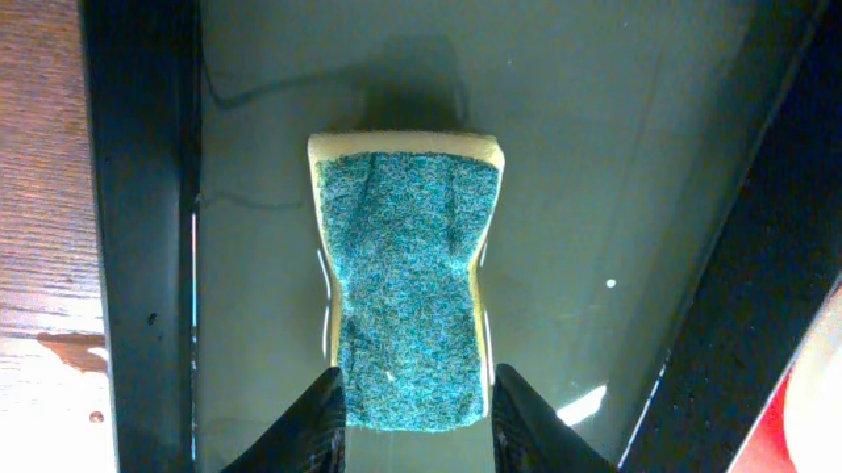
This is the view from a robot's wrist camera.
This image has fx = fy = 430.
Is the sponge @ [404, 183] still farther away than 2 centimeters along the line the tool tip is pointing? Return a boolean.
true
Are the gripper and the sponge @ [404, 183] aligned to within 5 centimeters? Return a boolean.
true
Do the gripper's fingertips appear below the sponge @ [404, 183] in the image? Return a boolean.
true
